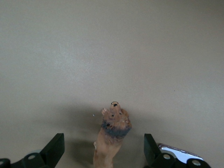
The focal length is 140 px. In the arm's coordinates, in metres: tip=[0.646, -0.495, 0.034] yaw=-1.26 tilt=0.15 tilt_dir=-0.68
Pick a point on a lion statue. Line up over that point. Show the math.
Lion statue: pixel (111, 135)
Where the gripper would land: (104, 135)
Gap right in the image ≈ 0.009 m
Gap up in the image ≈ 0.001 m
Image right, in the arm's axes = (cos(yaw), sin(yaw)) = (cos(-1.26), sin(-1.26)) = (0.306, -0.952)
Image up, in the arm's axes = (-sin(yaw), cos(yaw)) = (0.952, 0.306)
Move = gap right * image right + gap up * image up = 0.009 * (0.306, -0.952) + 0.001 * (0.952, 0.306) = (0.004, -0.008) m
Goal = tip + move = (0.646, -0.495) + (0.004, -0.008) = (0.650, -0.503) m
Distance to move = sqrt(0.004^2 + (-0.008)^2) = 0.009 m
Lined up before moving (within 0.02 m)? 0.009 < 0.02, so yes
